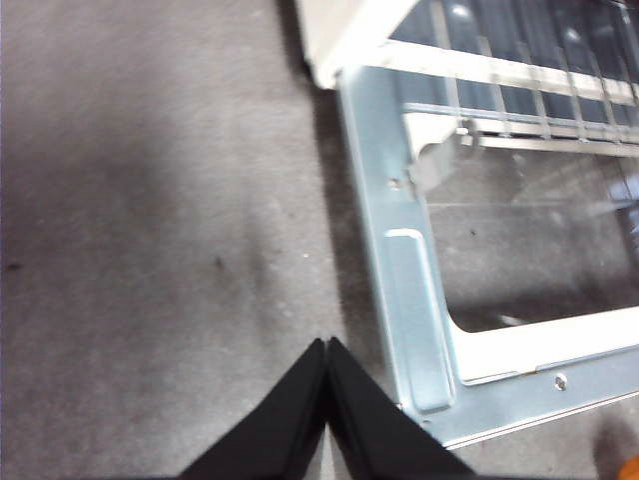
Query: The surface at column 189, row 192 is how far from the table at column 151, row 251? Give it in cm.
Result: 3.1 cm.
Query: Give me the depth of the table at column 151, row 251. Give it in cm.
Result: 18.9 cm.
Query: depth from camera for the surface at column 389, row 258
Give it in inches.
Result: 7.2 in.
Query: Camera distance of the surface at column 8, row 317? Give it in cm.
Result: 16.4 cm.
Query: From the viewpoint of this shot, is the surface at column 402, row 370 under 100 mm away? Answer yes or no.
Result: No.
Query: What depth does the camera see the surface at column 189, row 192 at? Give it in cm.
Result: 20.3 cm.
